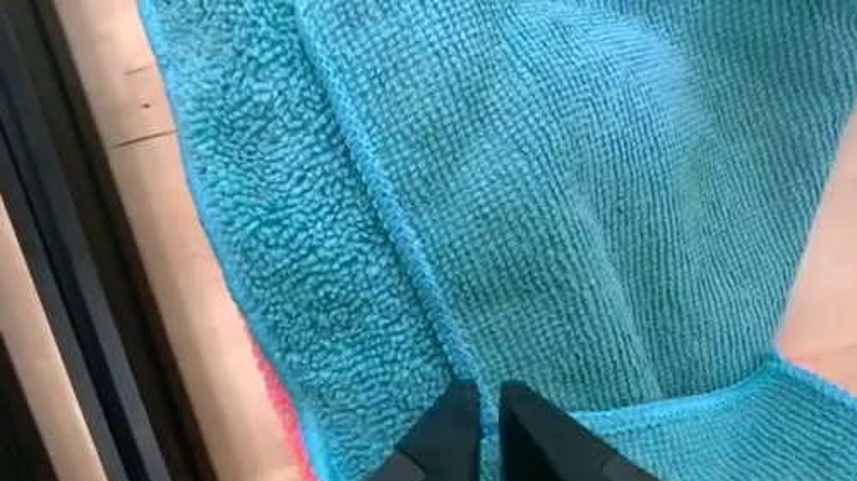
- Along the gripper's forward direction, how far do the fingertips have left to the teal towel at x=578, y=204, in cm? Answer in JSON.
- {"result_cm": 2.5}
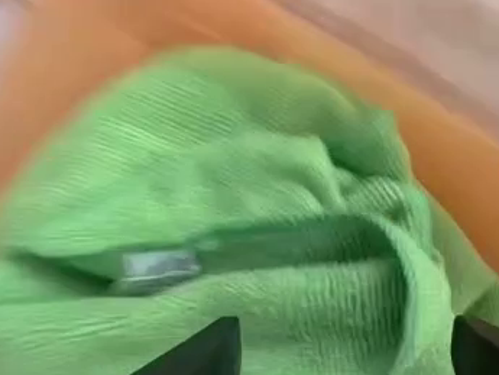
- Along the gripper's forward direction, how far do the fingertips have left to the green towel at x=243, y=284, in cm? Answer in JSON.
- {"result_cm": 2.9}
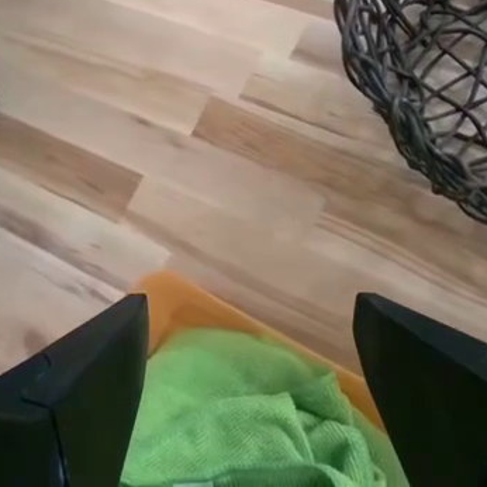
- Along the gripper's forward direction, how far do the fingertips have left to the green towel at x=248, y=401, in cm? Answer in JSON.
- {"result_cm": 10.7}
